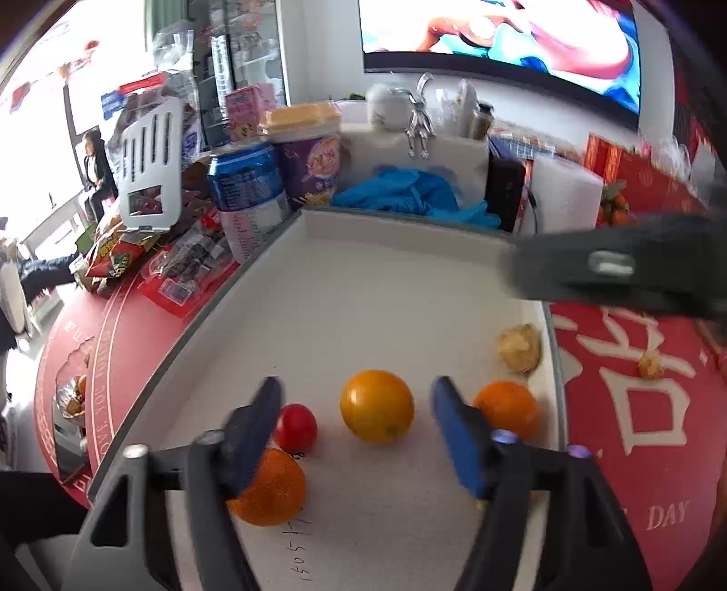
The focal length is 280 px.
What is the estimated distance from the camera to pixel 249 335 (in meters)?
0.185

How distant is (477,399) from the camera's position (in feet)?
0.382

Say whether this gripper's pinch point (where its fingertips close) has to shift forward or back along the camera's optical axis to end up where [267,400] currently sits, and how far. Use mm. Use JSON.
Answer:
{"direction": "back", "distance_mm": 40}

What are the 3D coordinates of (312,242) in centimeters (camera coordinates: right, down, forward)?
(-4.3, -6.5, 26.2)

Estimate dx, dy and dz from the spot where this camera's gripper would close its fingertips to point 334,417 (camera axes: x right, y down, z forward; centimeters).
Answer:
(-1.1, 2.2, 1.0)

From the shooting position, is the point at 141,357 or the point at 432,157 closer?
the point at 141,357

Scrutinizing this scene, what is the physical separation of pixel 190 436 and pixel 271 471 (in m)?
0.075

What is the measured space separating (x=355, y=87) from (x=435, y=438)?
209.0 cm

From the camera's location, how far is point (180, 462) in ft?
0.201

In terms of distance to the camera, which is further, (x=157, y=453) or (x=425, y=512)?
(x=425, y=512)

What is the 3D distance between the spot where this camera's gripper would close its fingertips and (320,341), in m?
0.056

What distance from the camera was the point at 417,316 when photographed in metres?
0.190

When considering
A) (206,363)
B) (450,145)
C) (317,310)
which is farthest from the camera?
(450,145)

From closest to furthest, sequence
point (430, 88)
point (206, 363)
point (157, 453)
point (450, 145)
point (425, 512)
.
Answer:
point (157, 453)
point (425, 512)
point (206, 363)
point (450, 145)
point (430, 88)

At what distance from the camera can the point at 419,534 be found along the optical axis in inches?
3.69

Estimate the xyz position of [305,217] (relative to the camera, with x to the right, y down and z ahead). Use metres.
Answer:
(-0.049, -0.088, 0.251)

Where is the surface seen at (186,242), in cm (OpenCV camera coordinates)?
(-17.4, -6.9, 24.2)

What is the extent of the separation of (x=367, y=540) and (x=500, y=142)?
42.9 cm

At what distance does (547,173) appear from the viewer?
18.8 centimetres

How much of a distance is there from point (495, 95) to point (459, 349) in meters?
1.888

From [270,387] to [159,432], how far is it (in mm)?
105

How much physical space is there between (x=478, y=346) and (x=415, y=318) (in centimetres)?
4.7

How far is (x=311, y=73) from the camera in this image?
146.4 cm

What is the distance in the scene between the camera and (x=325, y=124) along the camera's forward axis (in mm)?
207

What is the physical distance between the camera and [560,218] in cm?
20.0

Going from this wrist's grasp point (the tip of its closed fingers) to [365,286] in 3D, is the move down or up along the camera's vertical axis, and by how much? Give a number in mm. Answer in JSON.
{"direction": "up", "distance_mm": 53}

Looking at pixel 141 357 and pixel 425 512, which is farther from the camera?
pixel 141 357
